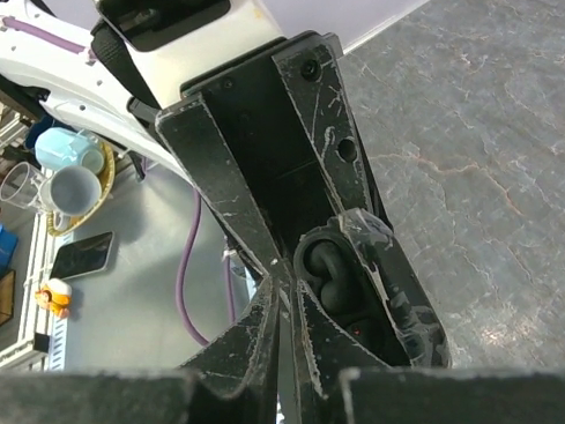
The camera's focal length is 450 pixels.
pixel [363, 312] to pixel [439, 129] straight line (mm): 426
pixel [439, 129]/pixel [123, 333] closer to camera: pixel [439, 129]
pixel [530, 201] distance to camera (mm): 435
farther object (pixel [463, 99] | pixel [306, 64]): pixel [463, 99]
